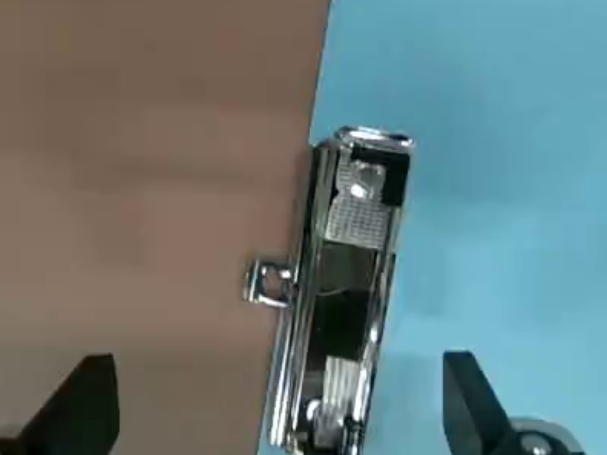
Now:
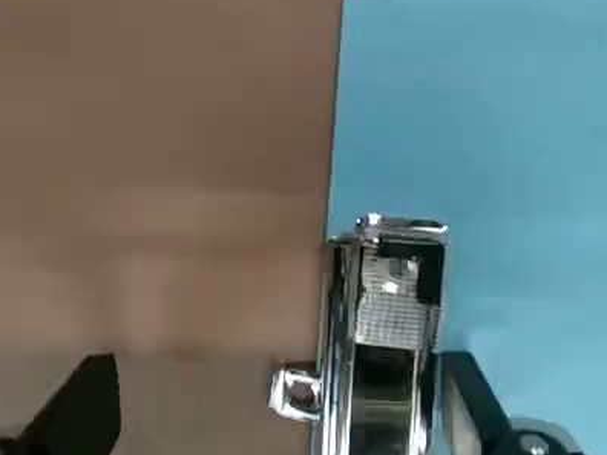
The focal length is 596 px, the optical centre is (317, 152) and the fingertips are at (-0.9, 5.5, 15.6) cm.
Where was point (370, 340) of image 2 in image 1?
[337, 238]
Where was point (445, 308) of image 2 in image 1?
[405, 215]
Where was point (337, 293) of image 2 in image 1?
[313, 193]
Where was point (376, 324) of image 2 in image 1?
[344, 223]
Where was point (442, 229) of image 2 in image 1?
[408, 141]
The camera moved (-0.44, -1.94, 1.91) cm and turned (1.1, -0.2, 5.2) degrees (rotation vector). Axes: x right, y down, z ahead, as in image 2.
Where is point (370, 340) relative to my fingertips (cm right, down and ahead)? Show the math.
In image 1: (337, 238)
Lens distortion: small
Corrected for the turn = (337, 238) rotated by (-1.1, 0.2, -5.2) degrees = (347, 247)
Disparity in y = 247 - 340 = -93 px
Pixels from centre = 247 - 152 = 95 px
Depth = (focal length * move down - pixels from centre * move ahead) / disparity = (596 * (-1.94) - 95 * 1.91) / (-93) = (-1156.24 - 181.45) / (-93) = -1337.69 / (-93) = 14.4 cm
Right of the camera = (x - centre x) * depth / focal length = (370 - 317) * 14.4 / 596 = 1.3 cm
Down from the camera = (y - centre y) * depth / focal length = (340 - 152) * 14.4 / 596 = 4.5 cm
From the fingertips = (right, down, depth) - fingertips = (1.3, 4.5, 14.4) - (-0.9, 5.5, 15.6) = (2.2, -1.0, -1.2) cm
Is that point where the fingertips would close? maybe
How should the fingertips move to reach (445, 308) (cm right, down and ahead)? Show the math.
In image 1: (405, 215)
Lens distortion: small
Corrected for the turn = (405, 215) rotated by (-1.1, 0.2, -5.2) degrees = (413, 218)
Disparity in y = 218 - 308 = -90 px
Pixels from centre = 218 - 152 = 66 px
Depth = (focal length * move down - pixels from centre * move ahead) / disparity = (596 * (-1.94) - 66 * 1.91) / (-90) = (-1156.24 - 126.06) / (-90) = -1282.3 / (-90) = 14.2 cm
Right of the camera = (x - centre x) * depth / focal length = (445 - 317) * 14.2 / 596 = 3.0 cm
Down from the camera = (y - centre y) * depth / focal length = (308 - 152) * 14.2 / 596 = 3.7 cm
From the fingertips = (right, down, depth) - fingertips = (3.0, 3.7, 14.2) - (-0.9, 5.5, 15.6) = (3.9, -1.8, -1.4) cm
Is that point where the fingertips would close? maybe
